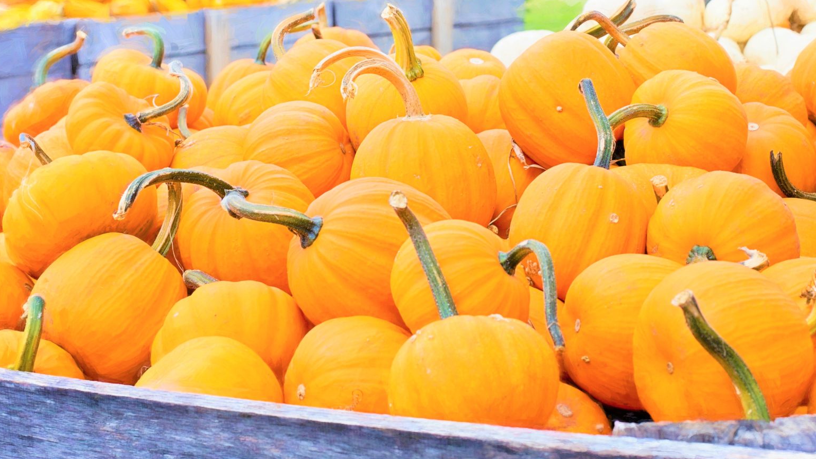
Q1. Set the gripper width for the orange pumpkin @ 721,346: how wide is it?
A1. approximately 16 centimetres

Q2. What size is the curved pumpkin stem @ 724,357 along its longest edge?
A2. approximately 13 centimetres

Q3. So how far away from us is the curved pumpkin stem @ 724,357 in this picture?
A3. approximately 129 centimetres

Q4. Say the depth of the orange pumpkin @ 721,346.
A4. approximately 129 centimetres

